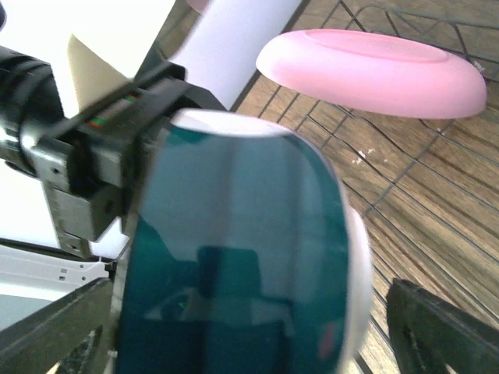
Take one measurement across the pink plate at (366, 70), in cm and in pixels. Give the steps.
True span: about 18.0 cm
Edge pixels: (259, 53), (486, 91)
Span in the image = sqrt((486 - 259)^2 + (91 - 53)^2) = 230 px
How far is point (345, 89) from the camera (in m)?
0.20
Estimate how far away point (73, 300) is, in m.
0.08
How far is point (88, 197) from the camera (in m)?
0.11
